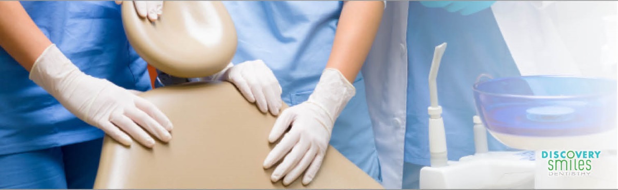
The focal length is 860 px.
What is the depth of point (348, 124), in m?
1.704
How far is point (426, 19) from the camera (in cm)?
172.1
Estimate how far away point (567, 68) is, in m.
1.526
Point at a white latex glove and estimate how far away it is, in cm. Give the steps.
Pixel: (100, 100)
Edges: (34, 64), (169, 139)
Apparent size = √((169 − 34)² + (139 − 64)²) = 154 px
Real size ≈ 23.7 cm
Depth = focal length × real size / apparent size = 860 × 23.7 / 154 = 132.4 cm
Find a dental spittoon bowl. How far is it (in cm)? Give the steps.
Pixel: (549, 111)
Edges: (476, 105), (615, 116)
Apparent size = √((615 − 476)² + (116 − 105)²) = 139 px
Real size ≈ 21.4 cm
Depth = focal length × real size / apparent size = 860 × 21.4 / 139 = 132.4 cm
